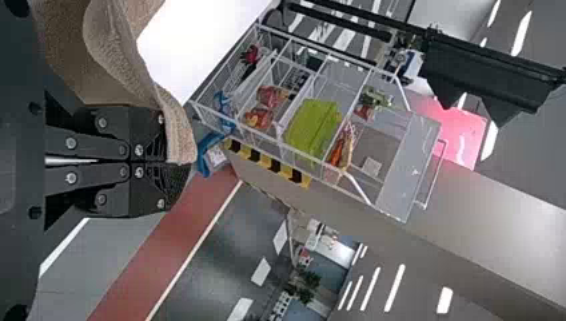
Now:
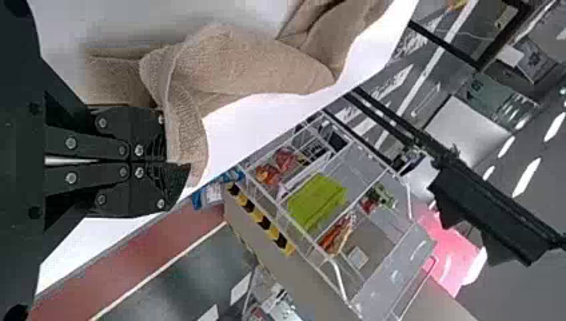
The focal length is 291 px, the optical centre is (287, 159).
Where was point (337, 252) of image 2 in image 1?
[347, 163]
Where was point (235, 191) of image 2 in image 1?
[237, 148]
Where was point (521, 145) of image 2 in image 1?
[506, 5]
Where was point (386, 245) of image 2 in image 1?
[393, 145]
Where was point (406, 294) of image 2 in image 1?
[426, 182]
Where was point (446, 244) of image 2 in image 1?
[452, 124]
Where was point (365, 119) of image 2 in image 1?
[341, 32]
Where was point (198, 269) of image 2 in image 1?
[233, 232]
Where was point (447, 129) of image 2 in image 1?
[428, 16]
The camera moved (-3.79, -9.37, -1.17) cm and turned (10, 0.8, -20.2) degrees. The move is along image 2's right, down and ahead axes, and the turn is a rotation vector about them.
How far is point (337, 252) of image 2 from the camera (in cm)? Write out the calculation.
Match in image 1: (347, 163)
Lens distortion: small
Corrected for the turn = (347, 163) rotated by (-10, -0.8, 20.2) degrees = (330, 234)
Parallax in y = 234 - 252 = -18 px
Pixels from centre = 234 - 159 = 75 px
Depth = (focal length * move down - pixels from centre * move ahead) / parallax = (291 * (-9.37) - 75 * (-1.17)) / (-18) = (-2726.67 - (-87.75)) / (-18) = -2638.92 / (-18) = 146.6 cm
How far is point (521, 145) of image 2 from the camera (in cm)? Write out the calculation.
Match in image 1: (506, 5)
Lens distortion: small
Corrected for the turn = (506, 5) rotated by (-10, -0.8, 20.2) degrees = (518, 142)
Parallax in x = 518 - 521 = -3 px, too small to triangulate
Depth by eye: about 838.3 cm
